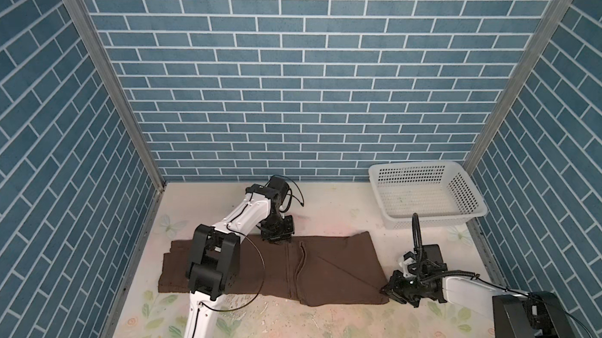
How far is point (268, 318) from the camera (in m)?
0.89
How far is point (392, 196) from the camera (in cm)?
119.3
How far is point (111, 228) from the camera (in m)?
0.94
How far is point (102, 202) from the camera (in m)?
0.91
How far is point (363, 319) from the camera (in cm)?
89.7
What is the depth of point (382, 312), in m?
0.91
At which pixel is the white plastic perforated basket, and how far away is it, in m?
(409, 195), 1.199 m
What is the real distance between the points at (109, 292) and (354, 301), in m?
0.73
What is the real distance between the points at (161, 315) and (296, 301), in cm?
38.7
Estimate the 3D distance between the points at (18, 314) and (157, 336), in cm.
31.8
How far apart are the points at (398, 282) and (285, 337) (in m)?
0.34
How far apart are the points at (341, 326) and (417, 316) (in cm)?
22.1
